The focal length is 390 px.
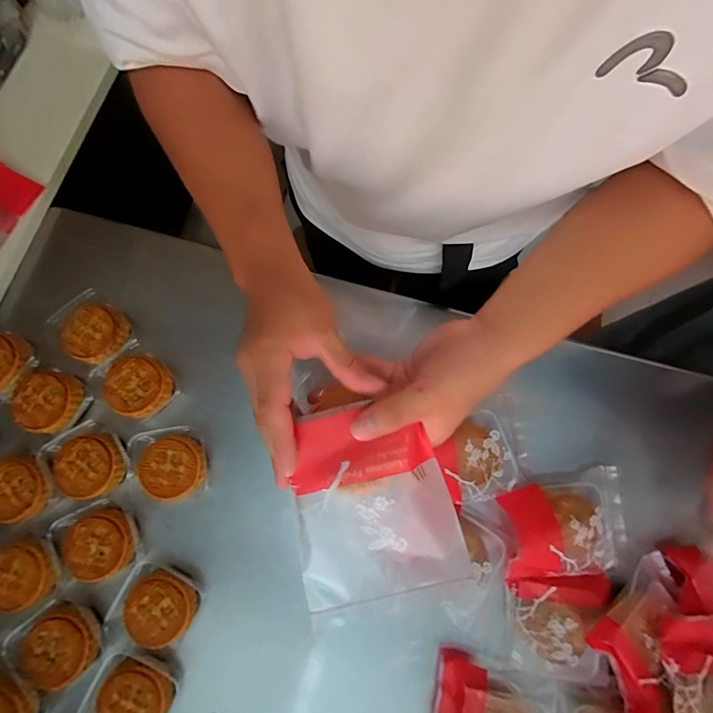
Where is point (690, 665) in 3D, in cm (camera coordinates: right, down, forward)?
(29.8, 27.5, 35.2)

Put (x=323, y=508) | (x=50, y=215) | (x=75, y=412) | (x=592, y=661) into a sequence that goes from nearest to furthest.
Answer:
(x=323, y=508) < (x=592, y=661) < (x=75, y=412) < (x=50, y=215)

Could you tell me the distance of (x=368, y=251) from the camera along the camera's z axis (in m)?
0.494

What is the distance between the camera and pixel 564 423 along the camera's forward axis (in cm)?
46.3

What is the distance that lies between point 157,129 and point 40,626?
483 mm

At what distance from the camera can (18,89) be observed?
53.8 cm

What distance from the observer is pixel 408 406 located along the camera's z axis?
0.794 feet

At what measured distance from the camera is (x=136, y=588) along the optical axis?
40.4 cm

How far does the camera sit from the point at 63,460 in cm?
42.4

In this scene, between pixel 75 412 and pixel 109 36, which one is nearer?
pixel 109 36

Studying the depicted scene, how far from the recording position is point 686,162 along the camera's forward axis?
9.06 inches

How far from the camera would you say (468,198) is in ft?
0.984

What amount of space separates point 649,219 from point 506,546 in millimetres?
324

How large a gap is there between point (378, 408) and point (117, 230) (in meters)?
0.498

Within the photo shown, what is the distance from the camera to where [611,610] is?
38.6cm

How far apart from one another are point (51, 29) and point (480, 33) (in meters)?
0.674

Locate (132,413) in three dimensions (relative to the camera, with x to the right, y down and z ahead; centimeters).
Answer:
(-24.4, 6.2, 42.9)

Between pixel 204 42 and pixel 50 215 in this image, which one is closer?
pixel 204 42

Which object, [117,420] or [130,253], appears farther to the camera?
[130,253]

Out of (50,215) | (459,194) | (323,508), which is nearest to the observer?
(323,508)

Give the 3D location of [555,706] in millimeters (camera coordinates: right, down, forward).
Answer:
(194, 341, 384)

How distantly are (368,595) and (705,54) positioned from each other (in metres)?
0.333

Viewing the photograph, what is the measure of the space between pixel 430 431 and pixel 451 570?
9.2cm
